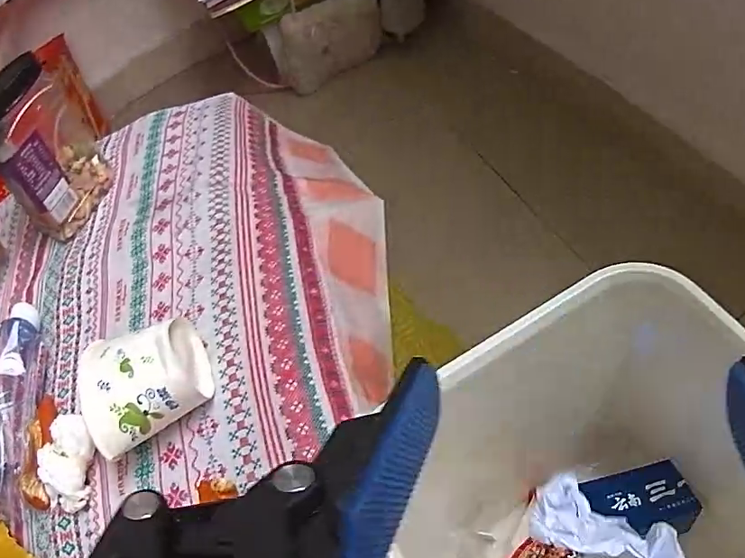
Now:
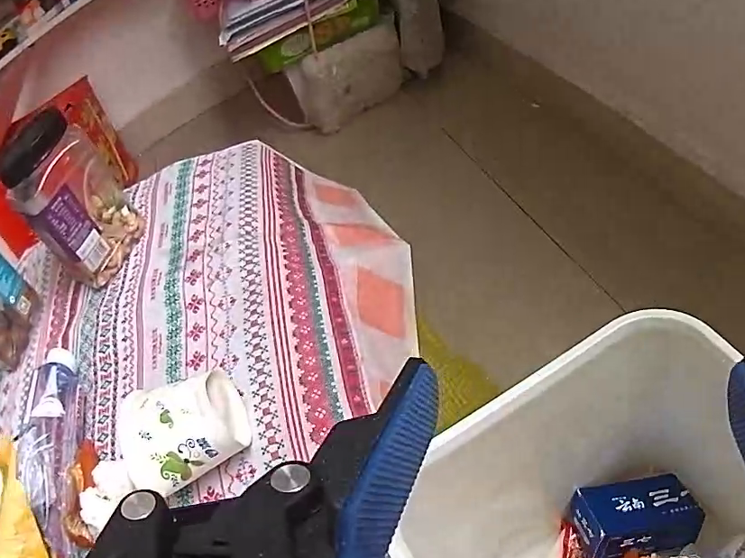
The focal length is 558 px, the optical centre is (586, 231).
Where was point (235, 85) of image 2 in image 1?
[213, 45]
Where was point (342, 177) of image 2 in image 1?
[316, 134]
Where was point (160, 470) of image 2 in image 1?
[119, 422]
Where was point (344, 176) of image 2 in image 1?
[319, 134]
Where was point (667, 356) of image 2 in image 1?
[648, 313]
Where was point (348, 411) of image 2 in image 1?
[315, 364]
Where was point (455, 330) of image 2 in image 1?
[426, 287]
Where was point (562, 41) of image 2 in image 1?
[545, 6]
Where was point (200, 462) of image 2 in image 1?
[160, 415]
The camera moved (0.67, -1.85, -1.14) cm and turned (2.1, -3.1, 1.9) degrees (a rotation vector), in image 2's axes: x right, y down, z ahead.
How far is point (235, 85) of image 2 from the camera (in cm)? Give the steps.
In image 1: (213, 45)
Lens distortion: too large to triangulate
Depth by eye ≈ 116.4 cm
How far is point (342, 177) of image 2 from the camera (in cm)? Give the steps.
In image 1: (316, 134)
Lens distortion: too large to triangulate
Depth by eye ≈ 90.0 cm
